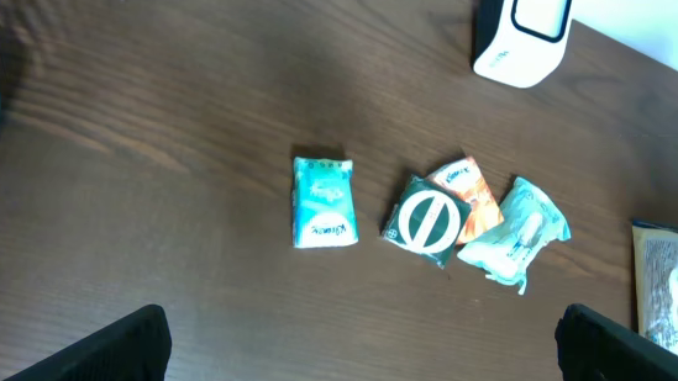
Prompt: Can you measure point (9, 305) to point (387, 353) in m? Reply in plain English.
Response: Somewhere around 0.286 m.

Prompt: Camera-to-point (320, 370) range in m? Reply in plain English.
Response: Somewhere near 0.337 m.

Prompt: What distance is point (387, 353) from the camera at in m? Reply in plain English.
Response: 0.356 m or so.

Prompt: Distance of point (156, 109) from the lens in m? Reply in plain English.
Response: Around 0.342 m.

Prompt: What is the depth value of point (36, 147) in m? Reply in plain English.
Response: It's about 0.311 m away.

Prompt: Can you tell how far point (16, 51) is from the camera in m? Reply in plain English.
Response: It's about 0.321 m away.

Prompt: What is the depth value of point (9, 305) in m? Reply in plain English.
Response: The camera is 0.286 m from point (9, 305).

